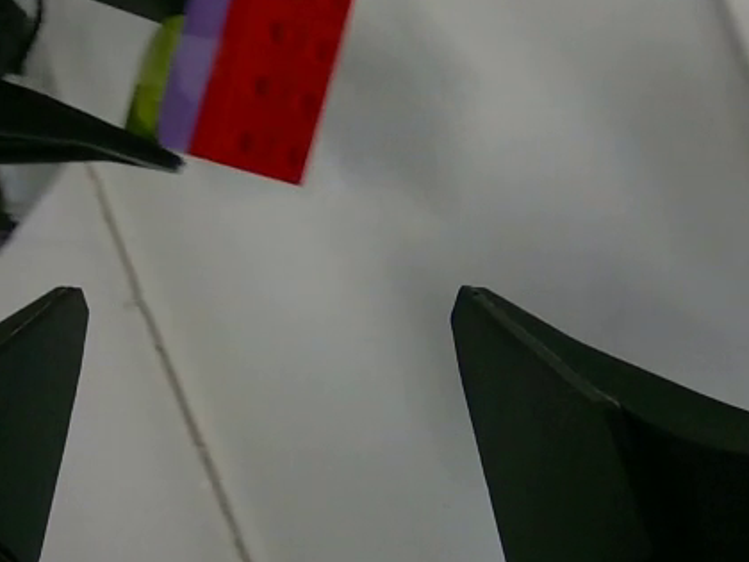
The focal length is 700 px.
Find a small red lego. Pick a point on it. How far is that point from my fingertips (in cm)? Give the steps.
Where the fingertips would meet: pixel (269, 305), depth ≈ 14.9 cm
Small red lego: pixel (288, 16), depth ≈ 19.9 cm
Forward = object depth - fingertip depth = 19.9 - 14.9 = 5.0 cm
Right of the fingertips ≈ 0.4 cm
Down from the fingertips ≈ -7.4 cm
Distance = √(forward² + right² + down²) = √(5.0² + 0.4² + (-7.4)²) = 8.9 cm
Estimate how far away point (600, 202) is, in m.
0.272
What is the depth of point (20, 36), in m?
0.275
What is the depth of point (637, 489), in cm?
7.5
